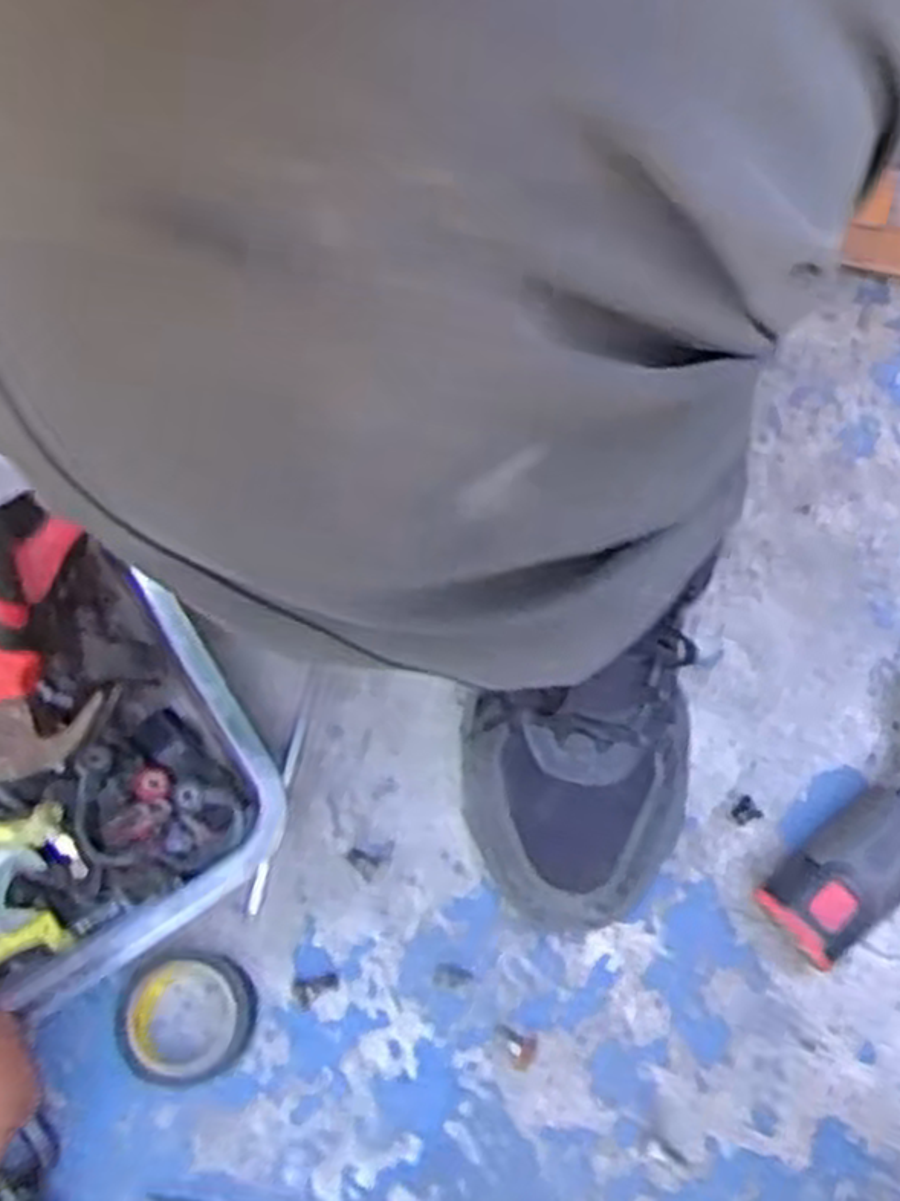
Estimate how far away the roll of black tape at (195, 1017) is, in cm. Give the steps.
Edge pixels: (115, 1017), (258, 1017)
Actual span ≈ 7.0 cm
Span in the image = 258 - 115 = 143 px
Focal length ≈ 1200 px
Distance from the camera = focal length · actual span / span in the image = 1200 · 7.0 / 143 = 58.7 cm
